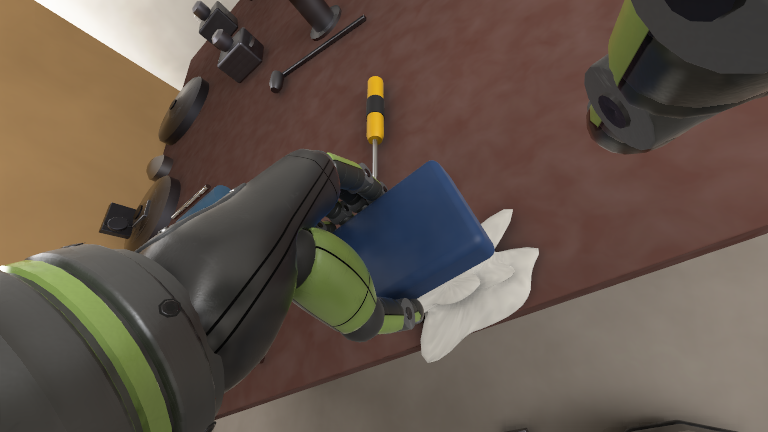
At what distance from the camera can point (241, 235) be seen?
0.253 ft

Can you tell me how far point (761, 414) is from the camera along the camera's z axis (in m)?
0.64

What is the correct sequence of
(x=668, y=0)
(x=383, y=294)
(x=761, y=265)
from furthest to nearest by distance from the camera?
(x=761, y=265)
(x=383, y=294)
(x=668, y=0)

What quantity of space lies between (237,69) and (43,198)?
0.88 meters

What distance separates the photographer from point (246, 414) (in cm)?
152.3

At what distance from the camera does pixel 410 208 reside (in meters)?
0.17

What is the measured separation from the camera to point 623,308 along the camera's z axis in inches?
32.68

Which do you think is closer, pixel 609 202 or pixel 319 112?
pixel 609 202

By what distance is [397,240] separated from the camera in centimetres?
17.0

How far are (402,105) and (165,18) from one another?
2.22m

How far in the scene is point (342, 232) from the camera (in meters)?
0.20

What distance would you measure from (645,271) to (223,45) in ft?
4.03

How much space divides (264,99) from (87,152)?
1.02 meters

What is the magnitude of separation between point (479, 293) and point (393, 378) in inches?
40.53

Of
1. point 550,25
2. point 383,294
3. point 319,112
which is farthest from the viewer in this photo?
point 319,112

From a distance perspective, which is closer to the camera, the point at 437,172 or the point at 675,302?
the point at 437,172

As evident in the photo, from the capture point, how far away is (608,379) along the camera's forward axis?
79.5 centimetres

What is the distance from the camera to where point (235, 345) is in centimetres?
6.8

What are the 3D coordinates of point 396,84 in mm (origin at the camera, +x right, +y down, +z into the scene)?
(23, -247, 521)

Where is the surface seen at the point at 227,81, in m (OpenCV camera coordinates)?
(-0.655, -0.562, 1.159)

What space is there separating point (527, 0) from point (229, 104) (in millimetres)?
1010

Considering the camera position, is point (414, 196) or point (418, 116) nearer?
point (414, 196)

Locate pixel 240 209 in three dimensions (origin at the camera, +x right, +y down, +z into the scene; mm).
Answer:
(-45, -2, 86)
